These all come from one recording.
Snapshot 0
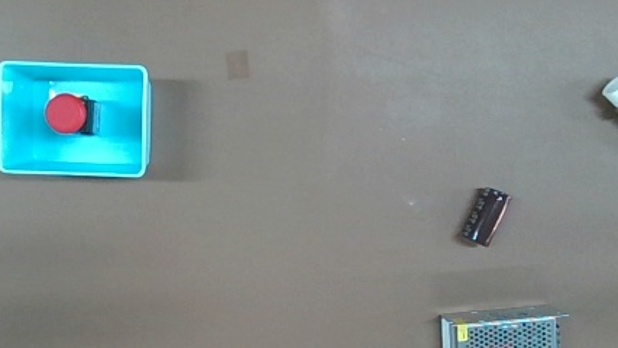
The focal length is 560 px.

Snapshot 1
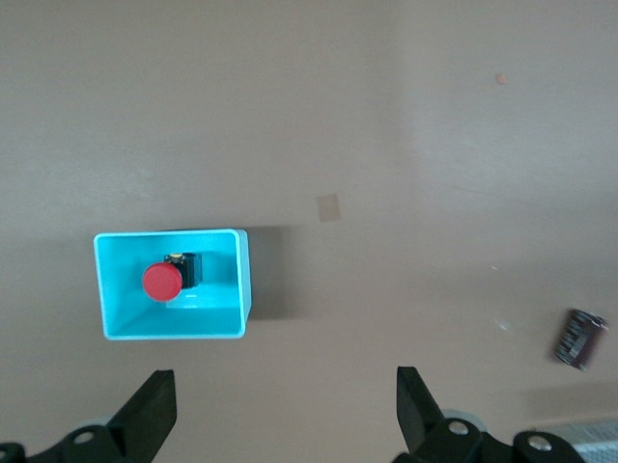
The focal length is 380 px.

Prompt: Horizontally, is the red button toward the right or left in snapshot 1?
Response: Left.

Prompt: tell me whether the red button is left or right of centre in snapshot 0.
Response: Left.

